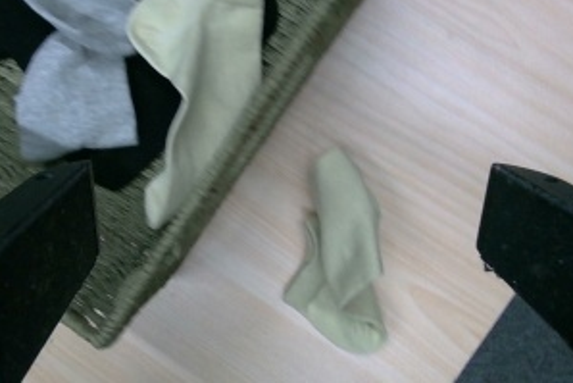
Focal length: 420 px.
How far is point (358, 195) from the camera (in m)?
0.282
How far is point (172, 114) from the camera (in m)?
0.285
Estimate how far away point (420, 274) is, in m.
0.281
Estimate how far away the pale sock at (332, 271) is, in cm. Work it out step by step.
Real size ≈ 13.1 cm
Edges: (325, 155), (337, 345)
Size in pixels = √((337 - 325)² + (345 - 155)²) = 190 px
Depth = focal length × real size / size in pixels = 420 × 13.1 / 190 = 29.0 cm
